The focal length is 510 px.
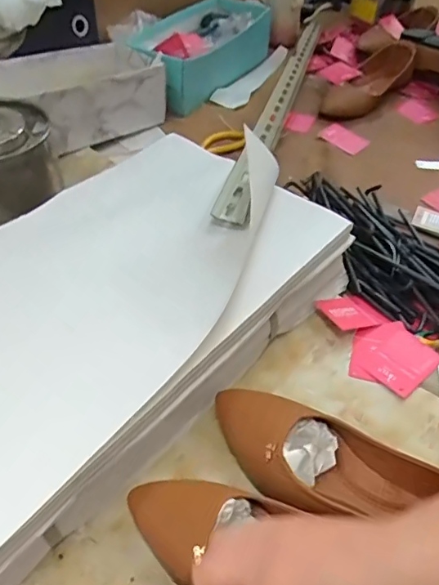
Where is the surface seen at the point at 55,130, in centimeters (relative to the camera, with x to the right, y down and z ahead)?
(-23.0, -22.6, 74.1)

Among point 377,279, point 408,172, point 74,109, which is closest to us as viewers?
point 377,279

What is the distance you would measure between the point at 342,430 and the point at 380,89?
2.346 ft

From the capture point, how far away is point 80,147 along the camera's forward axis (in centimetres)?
77.1

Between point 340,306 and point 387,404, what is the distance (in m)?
0.121

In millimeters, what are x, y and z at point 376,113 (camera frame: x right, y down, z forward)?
(274, -311, 902)

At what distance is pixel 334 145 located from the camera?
2.720 feet

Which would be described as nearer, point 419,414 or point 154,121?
point 419,414

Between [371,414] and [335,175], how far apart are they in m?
0.476

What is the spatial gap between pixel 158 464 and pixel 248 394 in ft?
0.323

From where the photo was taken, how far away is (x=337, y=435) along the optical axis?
1.392ft

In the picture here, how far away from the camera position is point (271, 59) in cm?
106.5

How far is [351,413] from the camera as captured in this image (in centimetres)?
47.0

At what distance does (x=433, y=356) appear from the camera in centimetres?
51.4

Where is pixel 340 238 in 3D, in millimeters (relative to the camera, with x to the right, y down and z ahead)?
(130, -57, 548)

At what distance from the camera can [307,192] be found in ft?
2.299

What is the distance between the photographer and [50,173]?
2.113 feet

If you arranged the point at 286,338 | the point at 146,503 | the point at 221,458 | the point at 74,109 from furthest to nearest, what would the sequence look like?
the point at 74,109, the point at 286,338, the point at 221,458, the point at 146,503

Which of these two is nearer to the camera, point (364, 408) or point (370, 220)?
point (364, 408)

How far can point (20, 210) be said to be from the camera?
0.641m

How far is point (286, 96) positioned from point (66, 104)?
325 mm

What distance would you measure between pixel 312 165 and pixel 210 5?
16.17 inches

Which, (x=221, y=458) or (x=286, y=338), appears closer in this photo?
(x=221, y=458)
